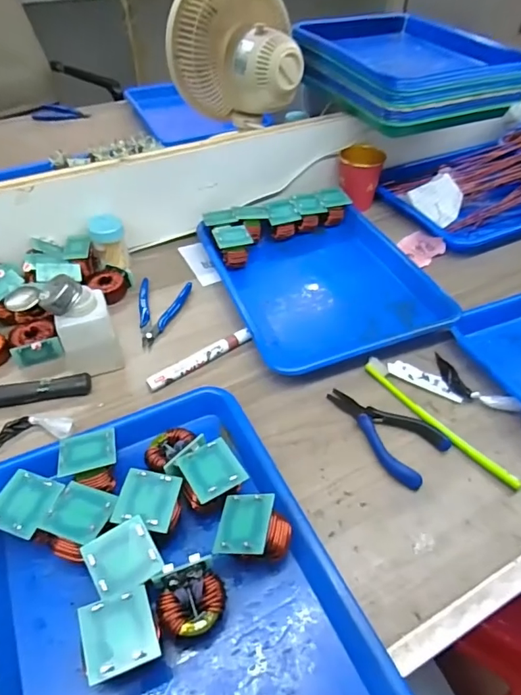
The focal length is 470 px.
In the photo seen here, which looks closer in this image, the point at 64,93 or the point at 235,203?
the point at 235,203

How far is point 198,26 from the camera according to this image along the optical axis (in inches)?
27.56

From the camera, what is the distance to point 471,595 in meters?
0.37

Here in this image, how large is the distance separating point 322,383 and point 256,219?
296 mm

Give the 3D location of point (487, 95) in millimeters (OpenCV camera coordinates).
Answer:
(340, -377, 702)

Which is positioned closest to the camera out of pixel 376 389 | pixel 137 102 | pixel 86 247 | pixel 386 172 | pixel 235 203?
pixel 376 389

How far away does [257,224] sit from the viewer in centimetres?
69.5

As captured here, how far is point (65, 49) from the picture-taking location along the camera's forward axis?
1868 mm

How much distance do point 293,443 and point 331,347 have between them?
13.5cm

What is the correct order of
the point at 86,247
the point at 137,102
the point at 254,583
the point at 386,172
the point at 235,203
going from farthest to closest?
the point at 137,102 → the point at 386,172 → the point at 235,203 → the point at 86,247 → the point at 254,583

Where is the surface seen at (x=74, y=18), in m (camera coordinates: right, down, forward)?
(-0.725, -1.282, 1.823)

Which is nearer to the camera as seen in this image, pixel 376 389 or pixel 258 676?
pixel 258 676

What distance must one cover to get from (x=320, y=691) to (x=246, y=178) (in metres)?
0.64

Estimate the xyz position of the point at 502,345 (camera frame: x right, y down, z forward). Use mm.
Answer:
(295, -3, 572)

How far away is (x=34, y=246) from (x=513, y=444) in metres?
0.62

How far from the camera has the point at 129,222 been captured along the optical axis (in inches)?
26.24

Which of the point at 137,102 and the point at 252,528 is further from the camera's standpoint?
the point at 137,102

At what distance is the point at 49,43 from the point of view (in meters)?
1.83

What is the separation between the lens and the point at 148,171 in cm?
64.3

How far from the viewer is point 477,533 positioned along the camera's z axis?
40.6 cm

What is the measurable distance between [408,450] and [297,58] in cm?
59.2

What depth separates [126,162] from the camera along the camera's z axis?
63.3 cm

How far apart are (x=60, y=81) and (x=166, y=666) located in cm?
204.4
